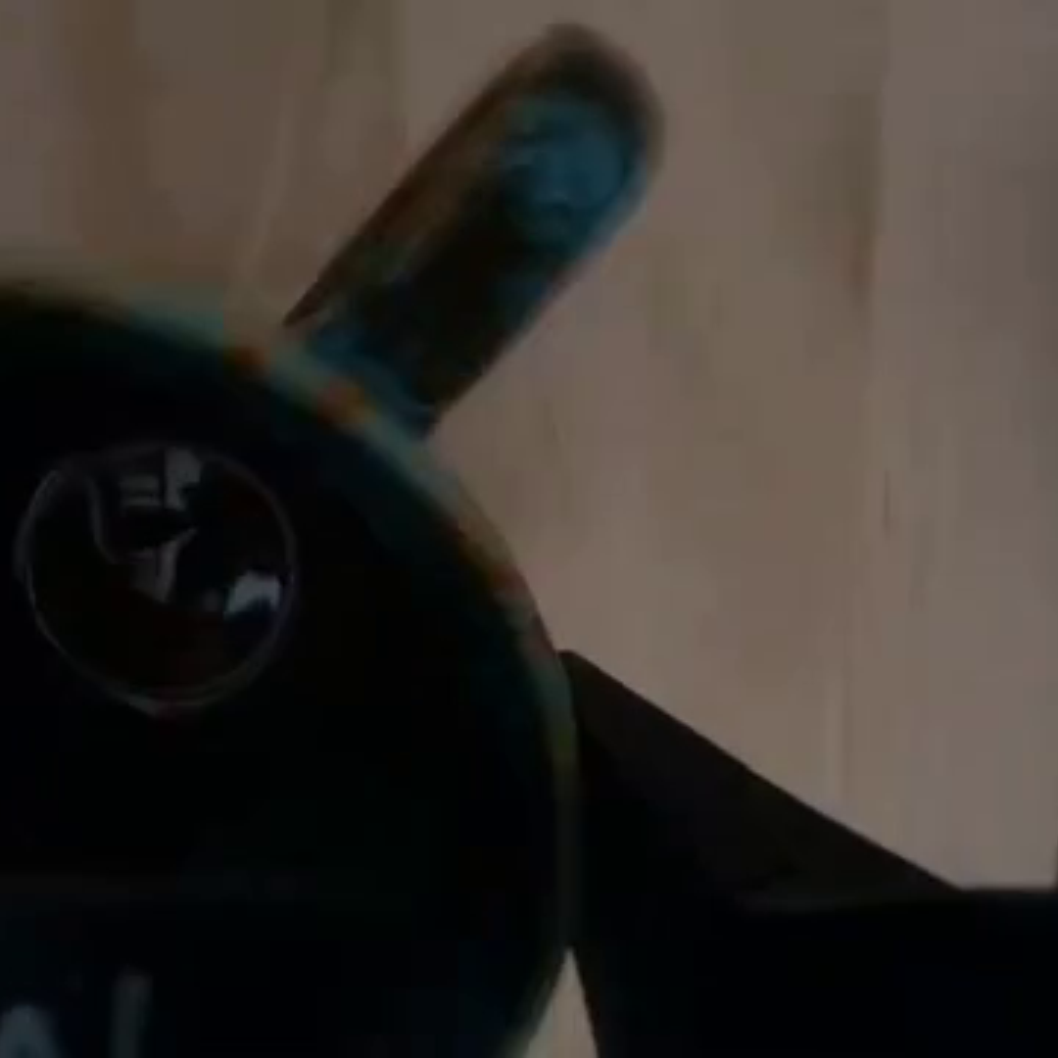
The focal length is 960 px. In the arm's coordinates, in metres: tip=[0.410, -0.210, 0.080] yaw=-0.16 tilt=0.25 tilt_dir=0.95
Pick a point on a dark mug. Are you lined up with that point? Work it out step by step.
Dark mug: pixel (89, 706)
Spot straight below the gripper: (423, 583)
Error right in the image ≈ -0.057 m
Error up in the image ≈ -0.011 m
Image right, in the arm's axes = (cos(yaw), sin(yaw)) = (cos(-0.16), sin(-0.16)) = (0.987, -0.159)
Image up, in the arm's axes = (-sin(yaw), cos(yaw)) = (0.159, 0.987)
Move = error right × image right + error up × image up = -0.057 × (0.987, -0.159) + (-0.011) × (0.159, 0.987) = (-0.058, -0.002) m
Target = tip + move = (0.410, -0.210) + (-0.058, -0.002) = (0.352, -0.212) m
Length of the move = √((-0.058)² + (-0.002)²) = 0.058 m
Lined up (within 0.02 m)? 0.058 ≥ 0.02, so no
